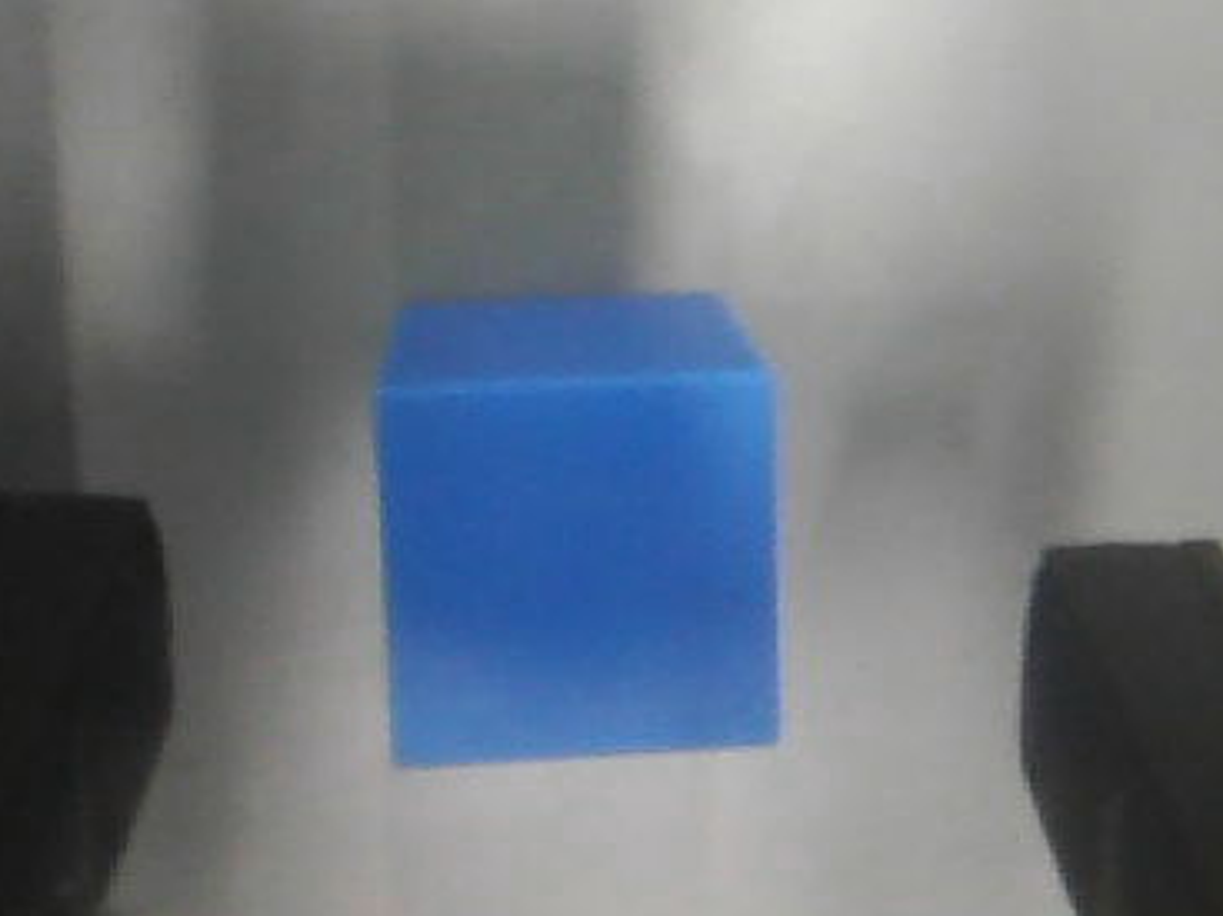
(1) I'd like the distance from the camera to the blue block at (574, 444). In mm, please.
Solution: 140 millimeters.
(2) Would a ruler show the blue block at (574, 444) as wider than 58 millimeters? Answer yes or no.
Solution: No.
